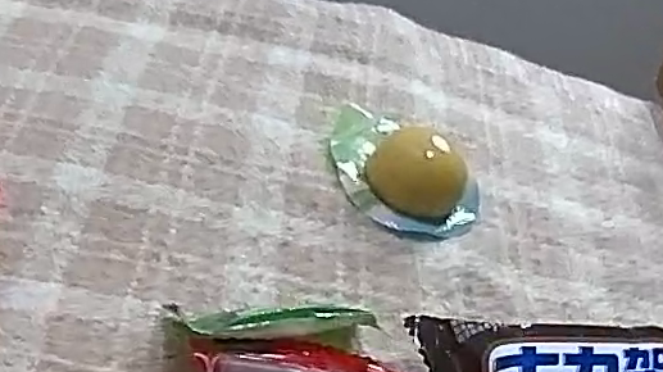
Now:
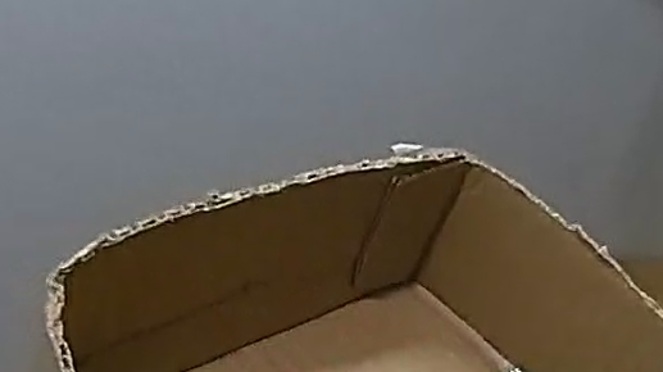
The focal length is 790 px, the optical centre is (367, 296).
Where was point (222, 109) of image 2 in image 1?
[591, 21]
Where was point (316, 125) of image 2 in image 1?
[656, 51]
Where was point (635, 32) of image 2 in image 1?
out of view
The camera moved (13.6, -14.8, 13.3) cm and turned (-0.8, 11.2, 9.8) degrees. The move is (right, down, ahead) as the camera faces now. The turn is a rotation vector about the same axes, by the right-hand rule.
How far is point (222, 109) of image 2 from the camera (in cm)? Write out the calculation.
Same point in image 1: (591, 21)
Lens distortion: too large to triangulate
Depth ≈ 57.7 cm
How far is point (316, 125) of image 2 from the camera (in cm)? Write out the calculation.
Same point in image 1: (656, 51)
Lens distortion: too large to triangulate
Depth ≈ 61.1 cm
